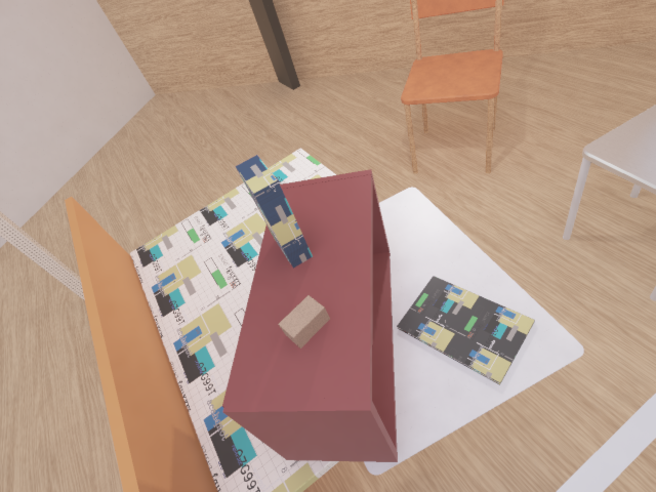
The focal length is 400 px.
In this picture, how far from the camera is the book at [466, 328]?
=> It's about 793 mm away.
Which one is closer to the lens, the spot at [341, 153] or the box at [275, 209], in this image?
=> Should be the box at [275, 209].
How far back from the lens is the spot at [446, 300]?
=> Somewhere near 845 mm.
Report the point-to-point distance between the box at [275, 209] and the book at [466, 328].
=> That's roughly 468 mm.
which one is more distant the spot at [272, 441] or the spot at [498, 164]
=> It's the spot at [498, 164].
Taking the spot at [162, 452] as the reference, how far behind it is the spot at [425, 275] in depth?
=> It's 268 mm farther away.
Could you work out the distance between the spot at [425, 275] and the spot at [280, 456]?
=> 486 mm or so.
